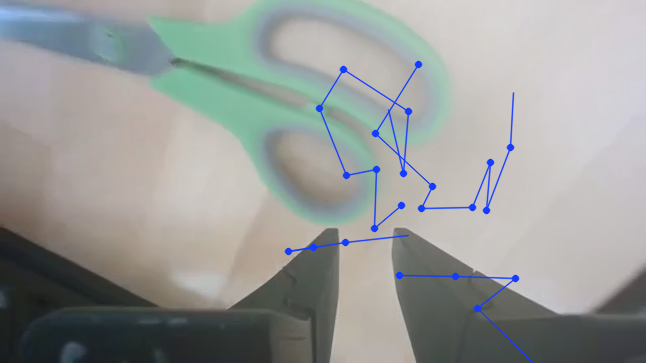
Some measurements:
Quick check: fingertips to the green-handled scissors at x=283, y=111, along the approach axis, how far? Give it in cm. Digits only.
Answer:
2.4
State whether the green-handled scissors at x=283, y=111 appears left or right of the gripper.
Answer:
left
